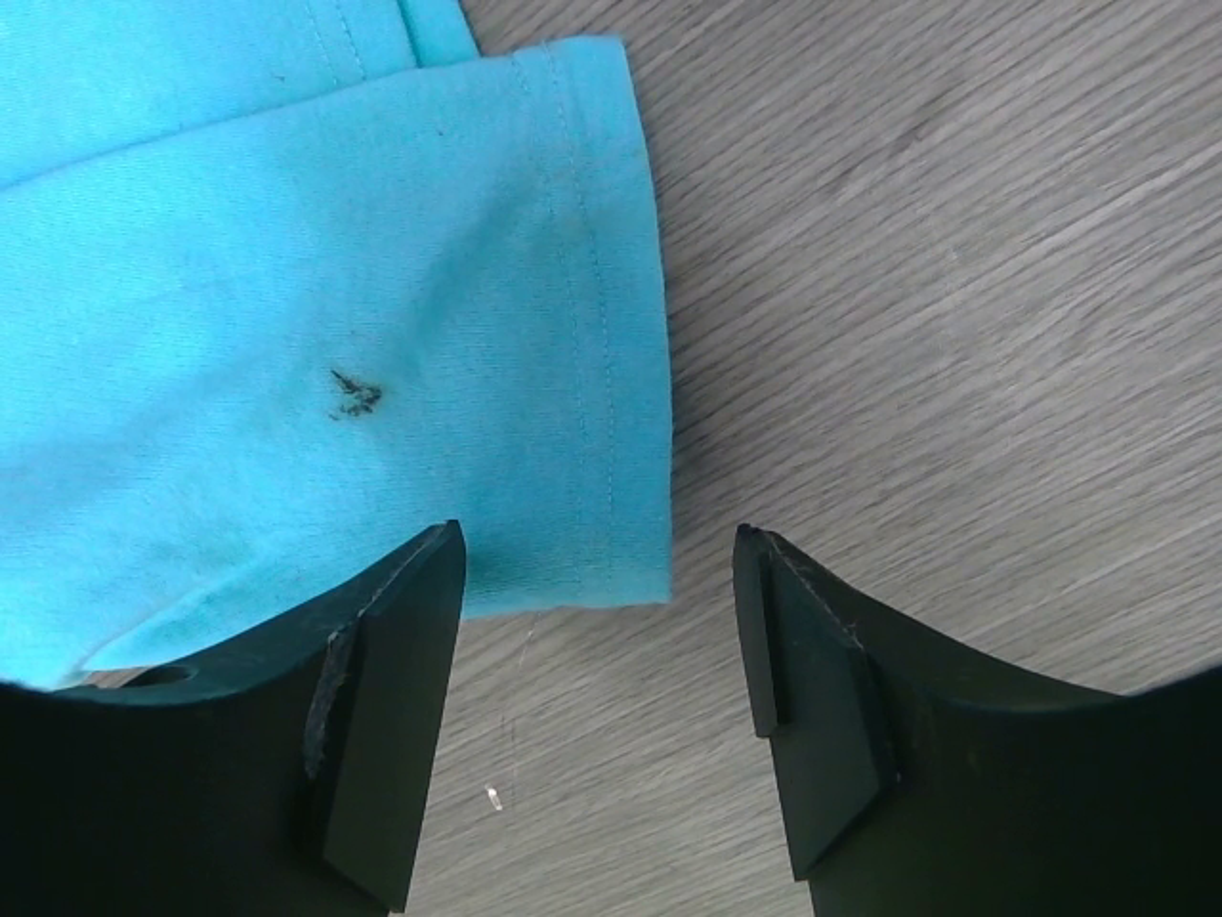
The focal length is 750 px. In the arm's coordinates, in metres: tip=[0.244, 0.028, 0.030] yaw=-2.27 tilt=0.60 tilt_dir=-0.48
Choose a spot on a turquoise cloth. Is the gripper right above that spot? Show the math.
Turquoise cloth: pixel (333, 281)
Going straight down, the gripper lands at: (610, 521)
Error right in the image ≈ -0.056 m
Error up in the image ≈ 0.051 m
Image right, in the arm's axes = (cos(yaw), sin(yaw)) = (cos(-2.27), sin(-2.27)) = (-0.644, -0.765)
Image up, in the arm's axes = (-sin(yaw), cos(yaw)) = (0.765, -0.644)
Move = error right · image right + error up · image up = -0.056 · (-0.644, -0.765) + 0.051 · (0.765, -0.644) = (0.075, 0.010) m
New position = tip + move = (0.244, 0.028) + (0.075, 0.010) = (0.319, 0.038) m
Length of the move = √(0.075² + 0.010²) = 0.076 m
Lined up (within 0.02 m)? 0.076 ≥ 0.02, so no
